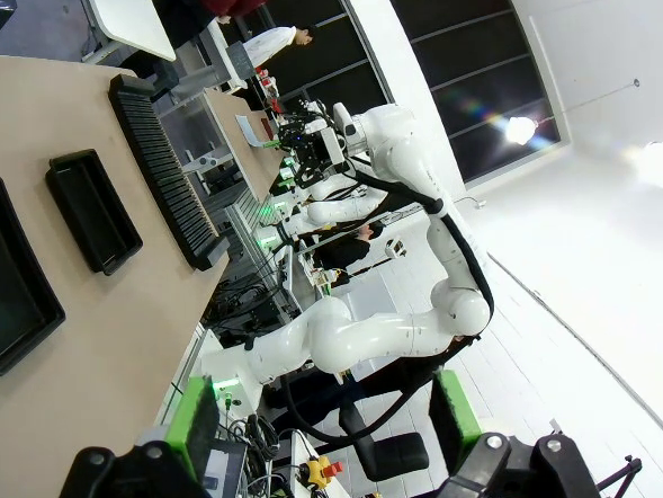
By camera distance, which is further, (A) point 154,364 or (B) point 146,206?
(B) point 146,206

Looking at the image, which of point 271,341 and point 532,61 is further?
point 532,61

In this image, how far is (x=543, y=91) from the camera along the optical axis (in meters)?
4.585

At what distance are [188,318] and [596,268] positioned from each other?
3.262m

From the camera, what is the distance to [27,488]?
0.845 ft

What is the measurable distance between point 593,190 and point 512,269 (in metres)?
1.452

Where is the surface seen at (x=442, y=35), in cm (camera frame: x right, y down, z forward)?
(137.5, -261.9, 440.4)

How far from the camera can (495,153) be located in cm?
487.8

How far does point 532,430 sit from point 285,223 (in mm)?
1945

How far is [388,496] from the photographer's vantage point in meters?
2.259

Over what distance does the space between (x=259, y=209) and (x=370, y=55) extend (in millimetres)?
3140

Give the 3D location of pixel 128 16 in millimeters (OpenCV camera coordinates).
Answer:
(-626, -727, 1011)

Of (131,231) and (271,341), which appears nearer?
(131,231)

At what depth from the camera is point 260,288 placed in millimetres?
2387

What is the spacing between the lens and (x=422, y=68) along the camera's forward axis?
455.2 centimetres

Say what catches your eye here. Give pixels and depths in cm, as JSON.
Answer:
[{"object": "rack", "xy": [167, 169], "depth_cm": 89.4}]

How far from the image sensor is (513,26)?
14.167ft

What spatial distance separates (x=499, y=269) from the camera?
3.534 m
